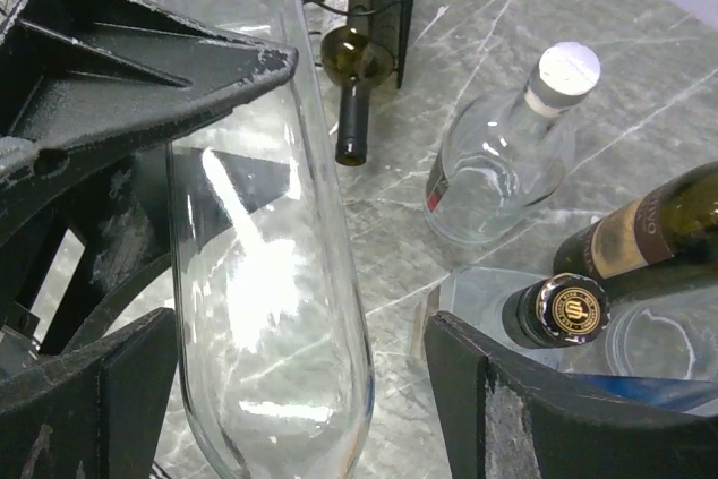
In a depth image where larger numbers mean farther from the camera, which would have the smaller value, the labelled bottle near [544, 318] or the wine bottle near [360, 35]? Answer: The labelled bottle
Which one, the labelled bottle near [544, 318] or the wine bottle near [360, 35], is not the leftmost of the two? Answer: The labelled bottle
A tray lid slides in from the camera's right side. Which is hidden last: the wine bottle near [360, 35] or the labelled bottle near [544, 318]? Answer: The wine bottle
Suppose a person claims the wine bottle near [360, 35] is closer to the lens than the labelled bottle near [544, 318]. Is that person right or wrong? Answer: Wrong
